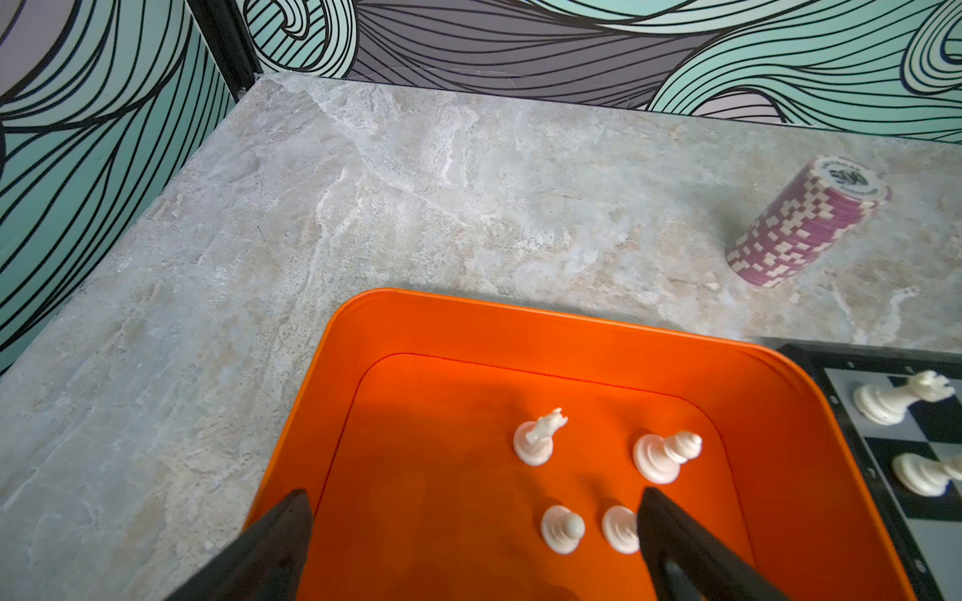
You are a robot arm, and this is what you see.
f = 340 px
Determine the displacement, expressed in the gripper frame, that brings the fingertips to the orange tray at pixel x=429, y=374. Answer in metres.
Left by 0.022 m, down by 0.020 m and forward by 0.083 m.
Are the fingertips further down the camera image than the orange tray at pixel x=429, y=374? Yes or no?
Yes.
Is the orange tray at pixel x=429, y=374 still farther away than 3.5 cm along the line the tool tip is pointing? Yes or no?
Yes.
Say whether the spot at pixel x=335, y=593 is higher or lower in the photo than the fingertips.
Lower.
